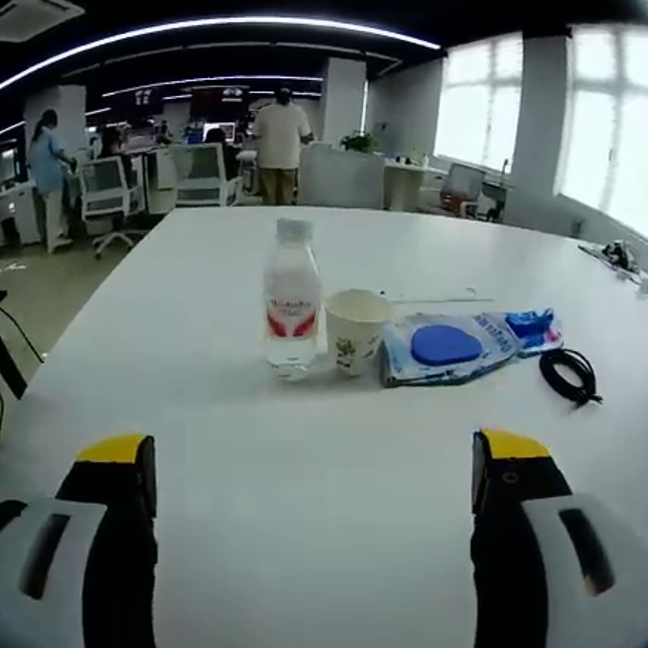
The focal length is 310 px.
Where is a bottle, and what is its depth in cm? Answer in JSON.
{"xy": [293, 278], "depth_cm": 27.2}
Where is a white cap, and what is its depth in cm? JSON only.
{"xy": [293, 231], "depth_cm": 25.7}
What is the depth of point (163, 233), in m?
0.722
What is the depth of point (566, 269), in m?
0.759
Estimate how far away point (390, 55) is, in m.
4.094
